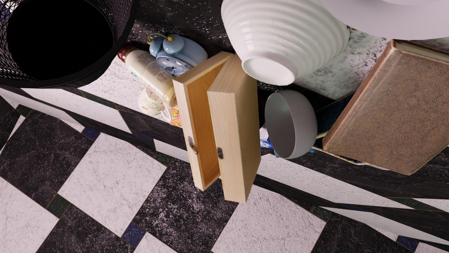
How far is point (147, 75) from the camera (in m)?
0.627
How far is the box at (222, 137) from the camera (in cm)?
59.3
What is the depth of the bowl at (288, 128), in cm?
62.5
